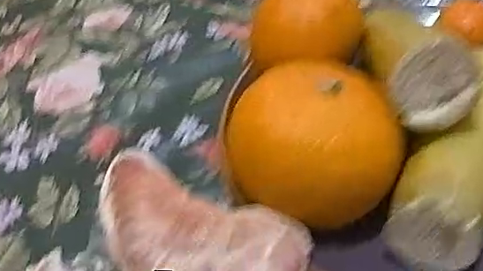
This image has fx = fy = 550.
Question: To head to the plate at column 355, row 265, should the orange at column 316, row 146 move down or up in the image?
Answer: down

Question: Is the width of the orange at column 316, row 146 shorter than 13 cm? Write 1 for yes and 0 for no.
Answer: 1

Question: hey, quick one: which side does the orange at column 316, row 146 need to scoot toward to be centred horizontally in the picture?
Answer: left

